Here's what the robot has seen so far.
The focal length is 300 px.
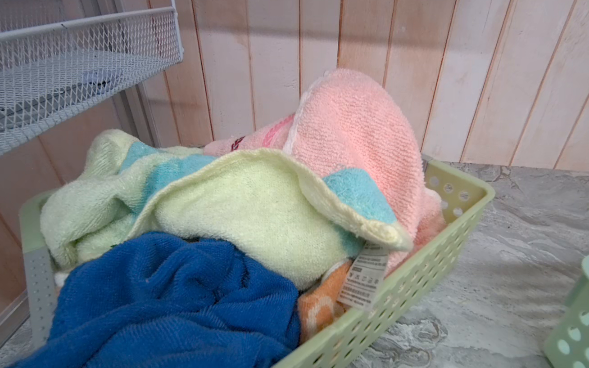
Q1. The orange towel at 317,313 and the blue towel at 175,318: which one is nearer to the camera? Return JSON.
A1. {"value": "blue towel"}

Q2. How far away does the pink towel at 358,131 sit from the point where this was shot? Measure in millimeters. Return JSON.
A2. {"value_mm": 211}

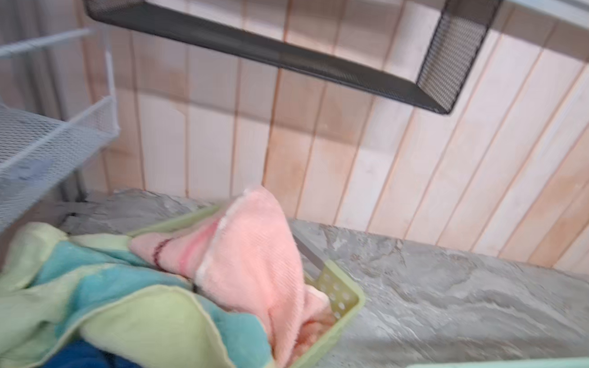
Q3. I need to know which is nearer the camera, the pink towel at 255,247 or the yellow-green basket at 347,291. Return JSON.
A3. {"value": "pink towel"}

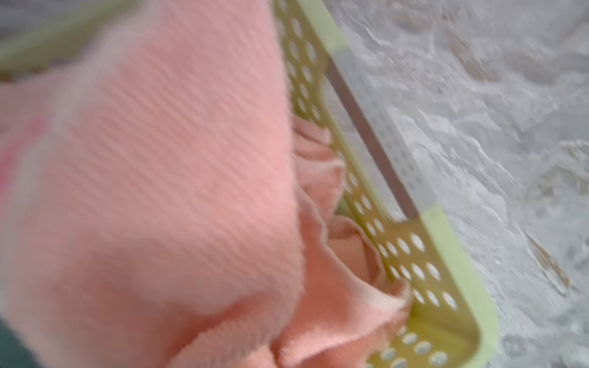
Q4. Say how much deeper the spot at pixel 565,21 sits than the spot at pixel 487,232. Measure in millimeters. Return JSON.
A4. {"value_mm": 41}

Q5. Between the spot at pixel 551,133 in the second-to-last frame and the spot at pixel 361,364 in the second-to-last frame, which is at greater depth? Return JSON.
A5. {"value": "spot at pixel 551,133 in the second-to-last frame"}

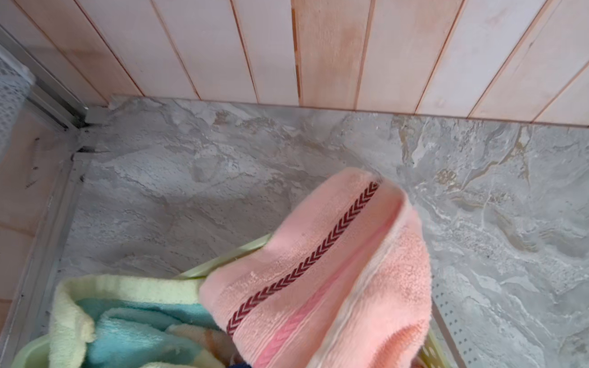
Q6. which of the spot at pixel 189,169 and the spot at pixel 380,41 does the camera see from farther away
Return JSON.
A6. {"value": "spot at pixel 189,169"}

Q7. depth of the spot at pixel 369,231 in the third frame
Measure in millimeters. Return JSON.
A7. {"value_mm": 188}

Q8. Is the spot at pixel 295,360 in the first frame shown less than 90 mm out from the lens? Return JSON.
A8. {"value": false}

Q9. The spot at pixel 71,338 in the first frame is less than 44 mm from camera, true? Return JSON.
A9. {"value": false}

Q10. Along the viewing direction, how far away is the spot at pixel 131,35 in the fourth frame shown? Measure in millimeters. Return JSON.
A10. {"value_mm": 320}

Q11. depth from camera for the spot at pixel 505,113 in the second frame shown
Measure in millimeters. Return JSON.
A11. {"value_mm": 453}

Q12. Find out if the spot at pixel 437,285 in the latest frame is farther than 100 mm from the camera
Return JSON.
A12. {"value": true}

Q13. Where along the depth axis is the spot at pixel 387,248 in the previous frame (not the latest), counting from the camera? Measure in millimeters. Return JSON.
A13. {"value_mm": 173}

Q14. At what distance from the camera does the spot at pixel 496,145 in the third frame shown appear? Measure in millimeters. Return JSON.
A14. {"value_mm": 227}

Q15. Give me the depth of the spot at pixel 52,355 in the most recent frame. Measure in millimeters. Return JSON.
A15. {"value_mm": 195}

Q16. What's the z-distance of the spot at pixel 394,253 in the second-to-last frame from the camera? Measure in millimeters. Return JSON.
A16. {"value_mm": 169}

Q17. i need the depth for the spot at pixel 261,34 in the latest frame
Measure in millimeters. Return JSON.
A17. {"value_mm": 301}

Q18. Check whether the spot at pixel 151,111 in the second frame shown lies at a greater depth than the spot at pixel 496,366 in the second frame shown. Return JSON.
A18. {"value": true}

